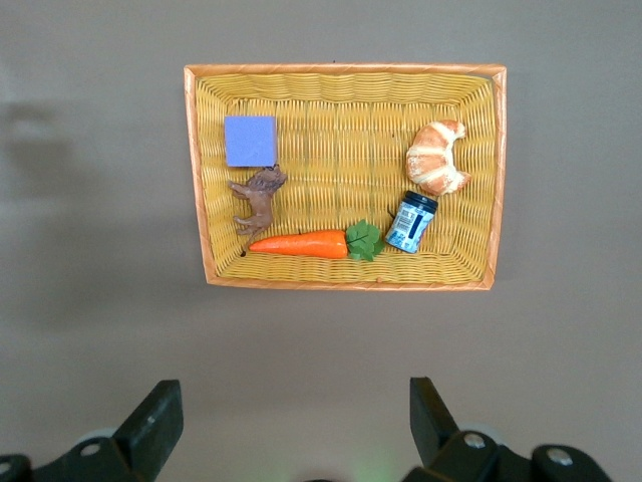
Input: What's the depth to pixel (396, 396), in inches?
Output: About 24.7 in
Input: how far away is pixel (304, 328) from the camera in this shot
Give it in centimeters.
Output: About 60.7 cm
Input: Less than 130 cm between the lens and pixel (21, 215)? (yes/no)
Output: Yes
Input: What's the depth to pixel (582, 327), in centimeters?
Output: About 59.2 cm
